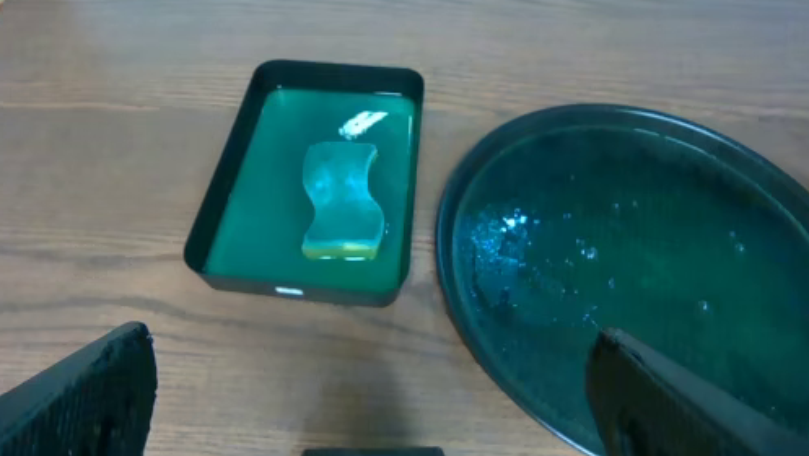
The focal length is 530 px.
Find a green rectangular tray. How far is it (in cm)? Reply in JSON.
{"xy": [305, 101], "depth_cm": 60.1}
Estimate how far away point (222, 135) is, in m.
0.577
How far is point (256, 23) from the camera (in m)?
0.710
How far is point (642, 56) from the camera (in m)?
0.651
